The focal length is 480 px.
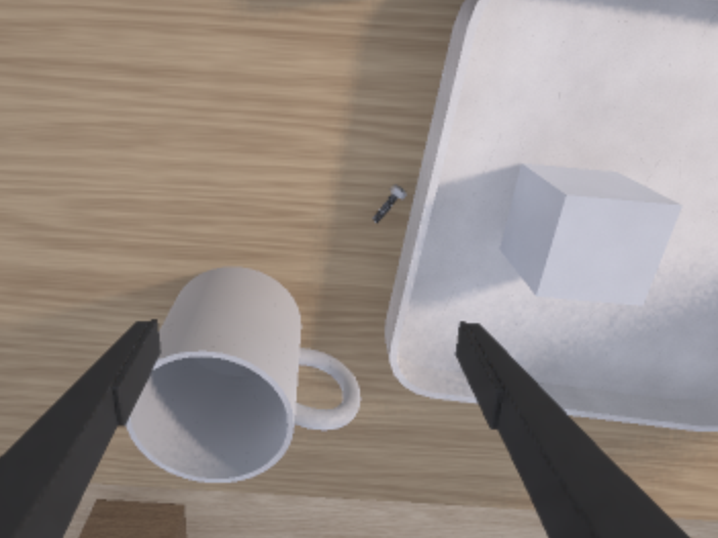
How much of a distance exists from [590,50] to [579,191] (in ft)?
0.25

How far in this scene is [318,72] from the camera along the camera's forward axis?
0.24 m

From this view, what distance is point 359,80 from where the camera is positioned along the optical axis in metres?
0.24

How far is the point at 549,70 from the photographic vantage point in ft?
0.81

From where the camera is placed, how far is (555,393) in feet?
1.10

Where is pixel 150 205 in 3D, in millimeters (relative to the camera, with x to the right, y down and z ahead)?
(-122, -37, 267)

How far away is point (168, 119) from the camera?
24.5 centimetres

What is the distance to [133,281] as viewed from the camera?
28.9cm

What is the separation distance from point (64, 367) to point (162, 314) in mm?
84

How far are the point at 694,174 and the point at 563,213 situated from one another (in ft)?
0.35

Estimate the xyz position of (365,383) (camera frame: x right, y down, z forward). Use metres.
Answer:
(0.002, 0.076, 0.337)

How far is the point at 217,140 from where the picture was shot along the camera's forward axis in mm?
252

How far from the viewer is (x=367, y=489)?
1.262 feet
